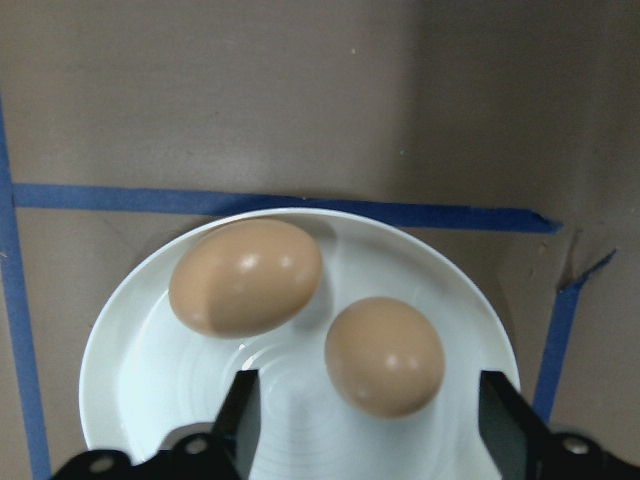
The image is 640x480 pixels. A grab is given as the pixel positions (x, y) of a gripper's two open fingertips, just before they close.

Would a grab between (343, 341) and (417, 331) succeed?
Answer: No

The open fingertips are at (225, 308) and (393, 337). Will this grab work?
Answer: No

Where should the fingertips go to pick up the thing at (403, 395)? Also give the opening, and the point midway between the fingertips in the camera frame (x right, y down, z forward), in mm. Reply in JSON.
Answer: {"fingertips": [[297, 349], [465, 323]], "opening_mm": 67, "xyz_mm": [22, 38, 183]}

